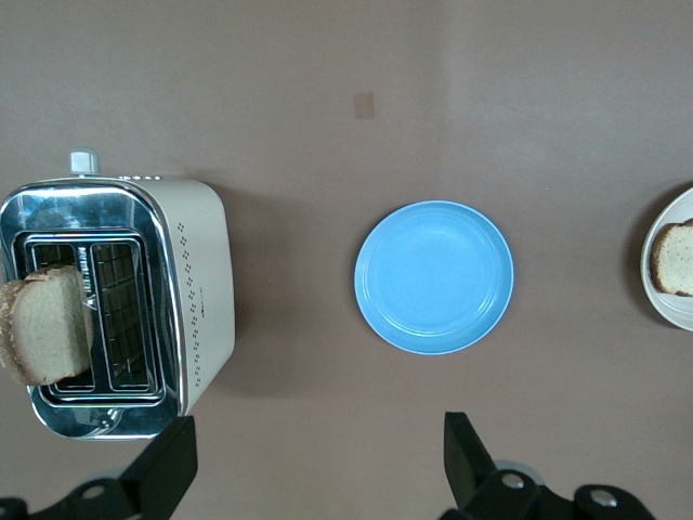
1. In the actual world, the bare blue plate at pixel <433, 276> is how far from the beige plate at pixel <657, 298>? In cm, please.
28.6cm
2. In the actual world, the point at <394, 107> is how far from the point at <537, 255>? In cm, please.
26.0cm
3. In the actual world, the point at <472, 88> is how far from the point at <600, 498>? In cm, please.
49.2cm
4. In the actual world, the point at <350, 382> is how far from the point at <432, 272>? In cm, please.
19.0cm
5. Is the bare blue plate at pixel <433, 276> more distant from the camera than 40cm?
yes
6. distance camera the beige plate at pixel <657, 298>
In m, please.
0.530m
